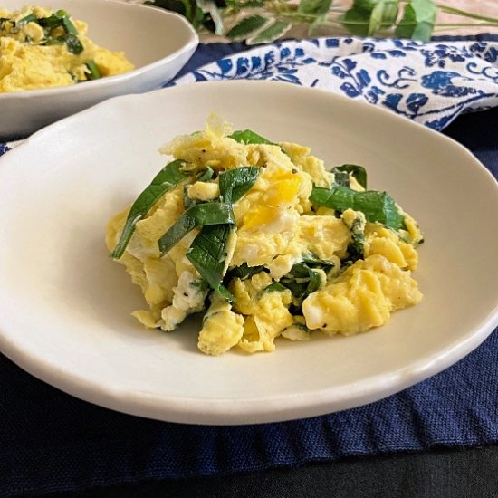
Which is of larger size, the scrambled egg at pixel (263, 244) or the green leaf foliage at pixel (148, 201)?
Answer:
scrambled egg
